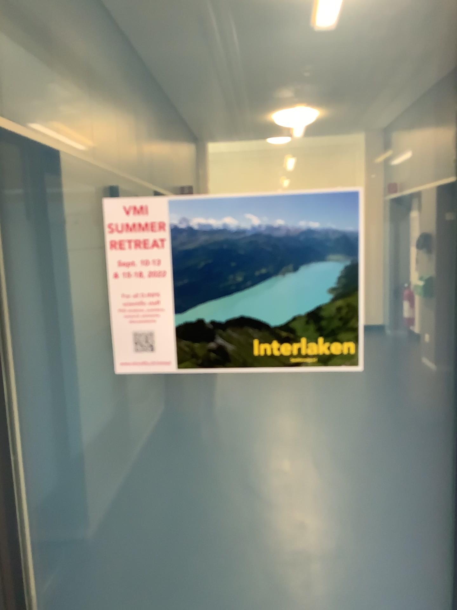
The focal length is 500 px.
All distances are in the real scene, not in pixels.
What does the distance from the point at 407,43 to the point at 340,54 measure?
550 millimetres

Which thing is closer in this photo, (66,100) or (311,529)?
(66,100)

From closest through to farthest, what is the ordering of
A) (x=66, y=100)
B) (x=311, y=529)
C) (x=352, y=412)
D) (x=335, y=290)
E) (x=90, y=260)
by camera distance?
(x=335, y=290) < (x=66, y=100) < (x=311, y=529) < (x=90, y=260) < (x=352, y=412)

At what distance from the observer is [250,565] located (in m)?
2.50

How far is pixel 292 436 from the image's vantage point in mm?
4031

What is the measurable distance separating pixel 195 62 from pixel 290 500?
356 cm

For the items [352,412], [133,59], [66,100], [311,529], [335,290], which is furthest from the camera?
[352,412]

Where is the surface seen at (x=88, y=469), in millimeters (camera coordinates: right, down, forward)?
(-771, 945, 2783)

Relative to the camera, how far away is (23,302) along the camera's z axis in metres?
2.65

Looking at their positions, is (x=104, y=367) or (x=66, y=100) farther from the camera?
(x=104, y=367)

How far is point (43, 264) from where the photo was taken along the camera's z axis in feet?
8.50

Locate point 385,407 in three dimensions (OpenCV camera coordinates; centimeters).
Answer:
(142, 98, 451)

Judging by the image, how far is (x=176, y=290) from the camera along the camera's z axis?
2.75ft

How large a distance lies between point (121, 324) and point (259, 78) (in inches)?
181

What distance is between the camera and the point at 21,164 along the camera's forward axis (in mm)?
2516

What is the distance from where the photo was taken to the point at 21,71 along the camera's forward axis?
82.8 inches

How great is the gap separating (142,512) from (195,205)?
265 centimetres

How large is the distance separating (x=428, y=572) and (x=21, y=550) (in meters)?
2.17

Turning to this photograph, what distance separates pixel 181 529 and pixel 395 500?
4.26 feet

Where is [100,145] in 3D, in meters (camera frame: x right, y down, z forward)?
(-0.79, -0.94, 3.11)

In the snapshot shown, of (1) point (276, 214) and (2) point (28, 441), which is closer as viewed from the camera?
(1) point (276, 214)

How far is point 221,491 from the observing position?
3.22 meters

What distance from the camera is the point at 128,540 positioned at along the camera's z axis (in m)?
2.73
